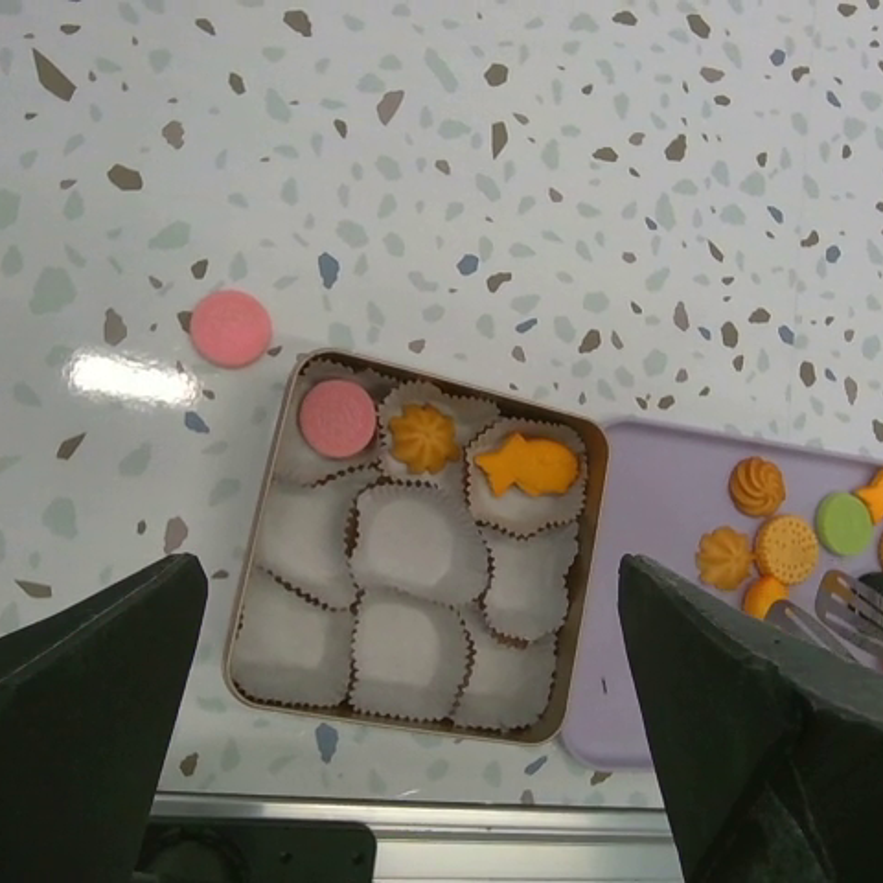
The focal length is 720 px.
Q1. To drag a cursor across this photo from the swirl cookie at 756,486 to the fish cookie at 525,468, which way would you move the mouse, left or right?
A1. left

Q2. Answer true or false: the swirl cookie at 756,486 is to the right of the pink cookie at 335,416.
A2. true

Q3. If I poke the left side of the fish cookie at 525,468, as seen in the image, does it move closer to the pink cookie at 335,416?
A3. no

